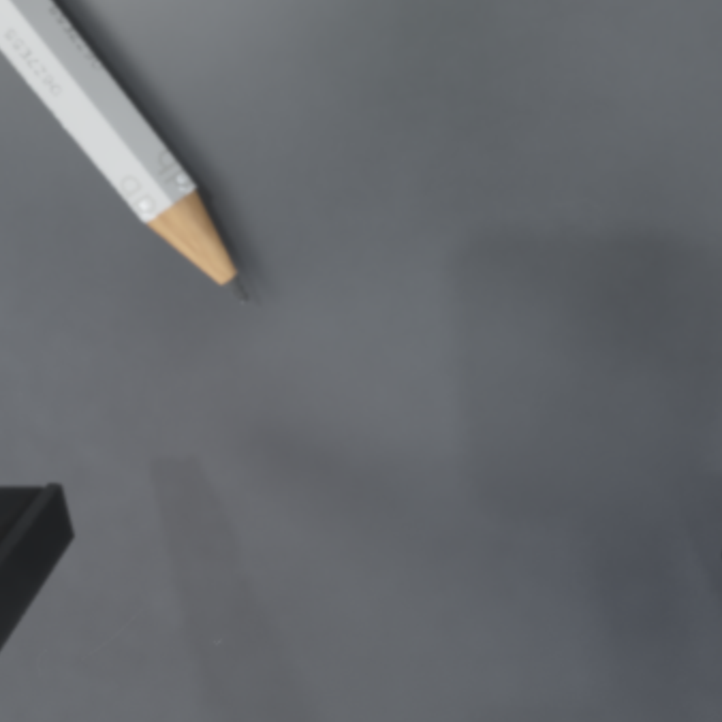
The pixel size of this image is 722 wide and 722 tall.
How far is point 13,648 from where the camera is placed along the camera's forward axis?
160 mm

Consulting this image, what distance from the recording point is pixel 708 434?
0.12m

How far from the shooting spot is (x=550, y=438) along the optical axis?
0.12 metres

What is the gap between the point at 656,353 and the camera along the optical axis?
0.11 meters

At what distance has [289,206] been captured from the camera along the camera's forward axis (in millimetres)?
103

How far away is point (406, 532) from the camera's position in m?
0.14

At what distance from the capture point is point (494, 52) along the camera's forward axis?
89 mm

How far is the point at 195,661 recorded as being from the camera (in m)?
0.16

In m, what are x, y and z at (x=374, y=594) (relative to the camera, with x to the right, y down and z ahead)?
(0.004, 0.050, 0.144)

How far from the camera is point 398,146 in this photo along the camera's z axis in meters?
0.10
